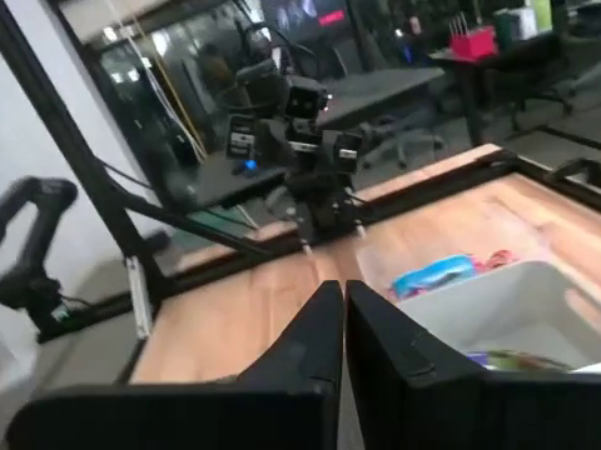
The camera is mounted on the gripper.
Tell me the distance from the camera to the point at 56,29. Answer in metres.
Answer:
Roughly 3.12m
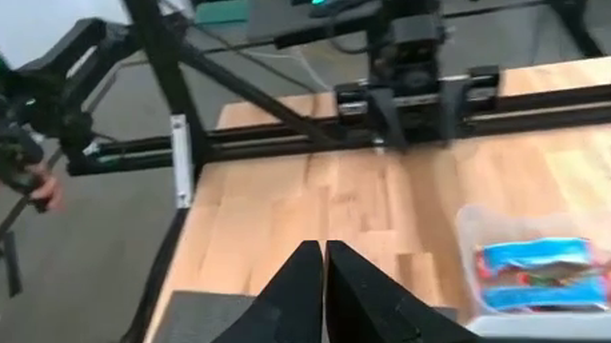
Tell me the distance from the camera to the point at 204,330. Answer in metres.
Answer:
Roughly 0.53m
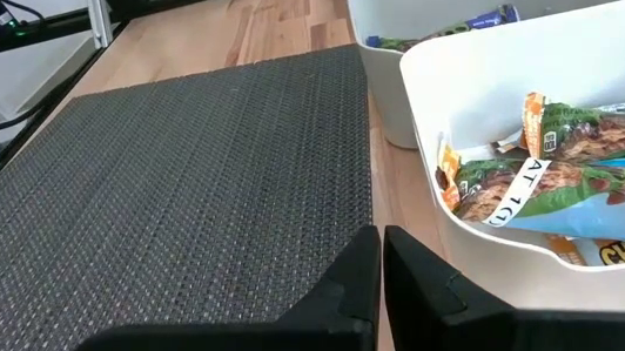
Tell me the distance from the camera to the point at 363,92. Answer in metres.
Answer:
Roughly 0.34m
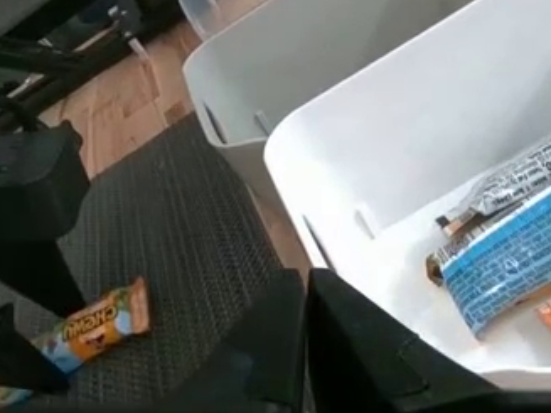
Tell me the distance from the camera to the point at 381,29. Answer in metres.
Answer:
Roughly 0.37m
